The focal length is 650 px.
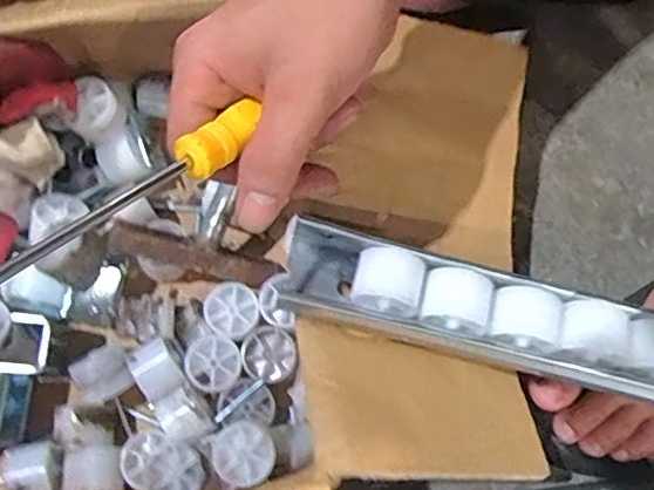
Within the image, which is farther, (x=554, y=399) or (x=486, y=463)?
(x=554, y=399)

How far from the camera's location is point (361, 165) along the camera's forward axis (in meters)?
0.375

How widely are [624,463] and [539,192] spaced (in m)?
0.187

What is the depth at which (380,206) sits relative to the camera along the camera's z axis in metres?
0.378

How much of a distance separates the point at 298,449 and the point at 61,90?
0.840 feet

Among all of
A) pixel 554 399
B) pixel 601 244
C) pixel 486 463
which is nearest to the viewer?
pixel 486 463

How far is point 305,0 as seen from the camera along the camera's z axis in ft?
0.831

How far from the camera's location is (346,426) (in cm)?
32.4

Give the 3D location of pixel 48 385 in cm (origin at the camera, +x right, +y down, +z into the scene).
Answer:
(-18.2, 9.2, 42.8)

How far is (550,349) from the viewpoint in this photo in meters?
0.325

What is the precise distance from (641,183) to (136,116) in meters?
0.359

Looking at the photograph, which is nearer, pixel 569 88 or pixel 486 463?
pixel 486 463

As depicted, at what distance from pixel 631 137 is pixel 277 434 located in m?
0.328

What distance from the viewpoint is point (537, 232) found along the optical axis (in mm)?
462

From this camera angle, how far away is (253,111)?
0.270 m

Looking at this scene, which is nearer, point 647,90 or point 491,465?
point 491,465

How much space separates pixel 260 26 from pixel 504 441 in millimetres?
245

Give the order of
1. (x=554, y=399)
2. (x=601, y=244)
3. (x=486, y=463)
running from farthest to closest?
1. (x=601, y=244)
2. (x=554, y=399)
3. (x=486, y=463)

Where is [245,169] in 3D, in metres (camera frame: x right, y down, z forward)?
(-0.033, -0.031, 0.265)

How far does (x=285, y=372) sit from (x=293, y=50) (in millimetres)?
220

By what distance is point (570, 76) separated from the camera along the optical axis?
1.629ft

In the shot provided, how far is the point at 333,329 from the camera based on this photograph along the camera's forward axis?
13.94 inches

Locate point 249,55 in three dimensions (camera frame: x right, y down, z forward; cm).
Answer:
(-3.0, -7.4, 25.6)
